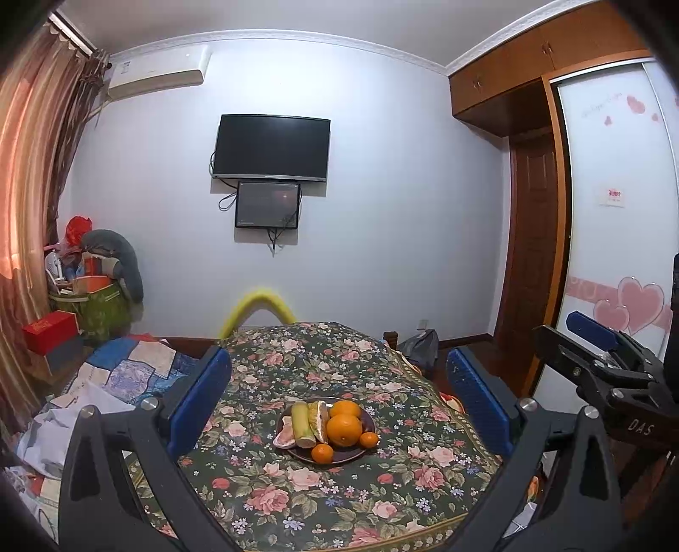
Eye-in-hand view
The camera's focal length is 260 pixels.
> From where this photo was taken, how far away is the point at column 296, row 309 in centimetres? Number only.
174
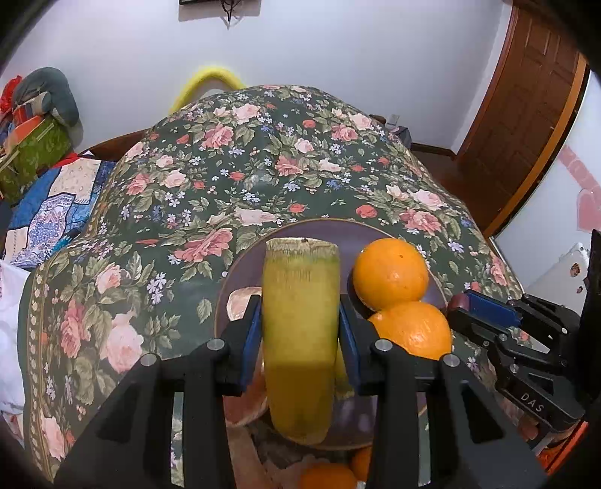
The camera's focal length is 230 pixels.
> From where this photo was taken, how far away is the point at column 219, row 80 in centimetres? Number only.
95
